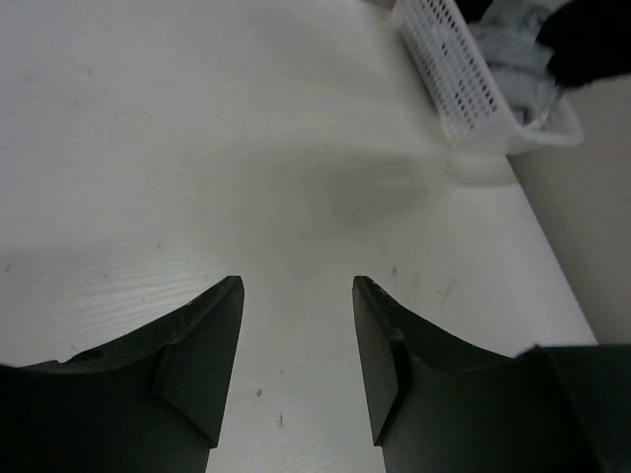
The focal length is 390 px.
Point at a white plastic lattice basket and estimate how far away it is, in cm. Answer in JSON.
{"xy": [478, 120], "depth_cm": 52.2}
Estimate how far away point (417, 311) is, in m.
0.414
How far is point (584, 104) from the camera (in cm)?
62.1
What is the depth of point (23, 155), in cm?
26.6
